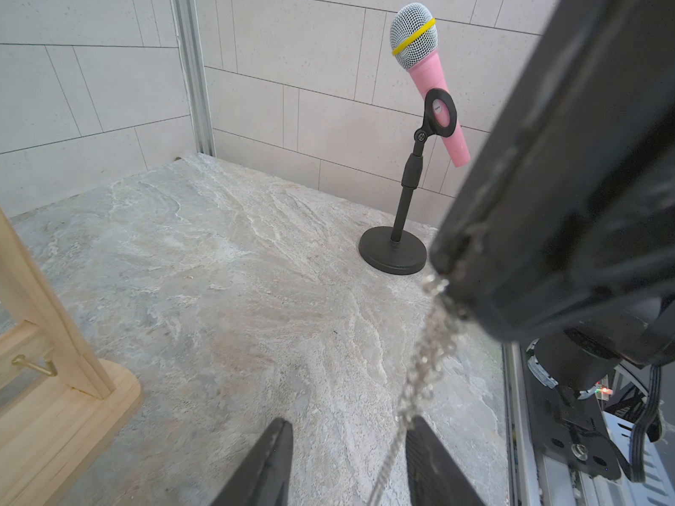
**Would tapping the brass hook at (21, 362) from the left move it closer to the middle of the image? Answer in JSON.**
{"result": "yes"}

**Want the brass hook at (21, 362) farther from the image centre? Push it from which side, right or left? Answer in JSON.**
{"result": "right"}

